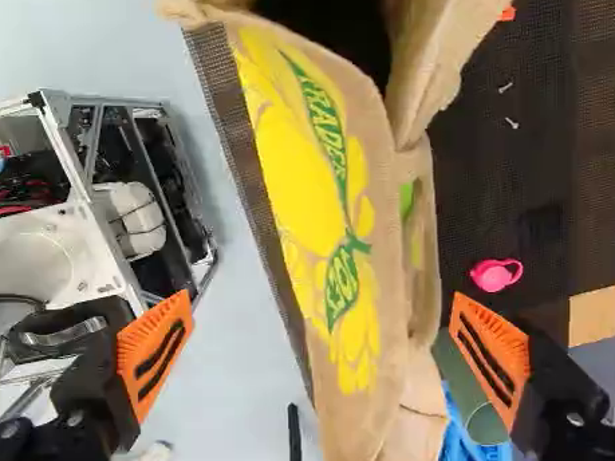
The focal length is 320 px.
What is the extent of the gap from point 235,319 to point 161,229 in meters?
0.679

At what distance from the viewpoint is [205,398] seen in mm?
1498

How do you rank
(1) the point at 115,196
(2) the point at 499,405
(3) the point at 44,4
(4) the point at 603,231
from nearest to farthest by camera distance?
1. (2) the point at 499,405
2. (4) the point at 603,231
3. (1) the point at 115,196
4. (3) the point at 44,4

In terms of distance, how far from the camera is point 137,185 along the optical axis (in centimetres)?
75.8

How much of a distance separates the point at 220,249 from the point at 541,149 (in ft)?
3.426

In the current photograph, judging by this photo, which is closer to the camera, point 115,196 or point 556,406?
point 556,406

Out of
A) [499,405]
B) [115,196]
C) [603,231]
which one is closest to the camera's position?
[499,405]

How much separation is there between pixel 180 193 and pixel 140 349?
3.346 feet

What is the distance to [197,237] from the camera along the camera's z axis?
44.49 inches

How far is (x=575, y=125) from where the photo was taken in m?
0.461

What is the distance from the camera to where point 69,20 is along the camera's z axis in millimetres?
954

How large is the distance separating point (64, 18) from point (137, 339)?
123.5 centimetres

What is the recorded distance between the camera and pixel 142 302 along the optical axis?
670 millimetres

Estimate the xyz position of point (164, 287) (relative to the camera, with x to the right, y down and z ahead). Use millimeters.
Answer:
(-382, 153, 878)

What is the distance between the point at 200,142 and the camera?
1088mm

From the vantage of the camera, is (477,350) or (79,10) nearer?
(477,350)

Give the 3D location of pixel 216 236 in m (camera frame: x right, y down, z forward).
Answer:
(-0.336, 0.024, 1.212)

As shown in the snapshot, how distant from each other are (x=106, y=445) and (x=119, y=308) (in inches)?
27.15

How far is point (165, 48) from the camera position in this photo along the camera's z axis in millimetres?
985

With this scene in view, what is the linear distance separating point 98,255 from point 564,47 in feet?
2.675

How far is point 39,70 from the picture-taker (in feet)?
3.282

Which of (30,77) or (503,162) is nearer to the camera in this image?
(503,162)

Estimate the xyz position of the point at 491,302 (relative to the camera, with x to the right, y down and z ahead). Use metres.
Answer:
(0.333, 0.131, 0.566)
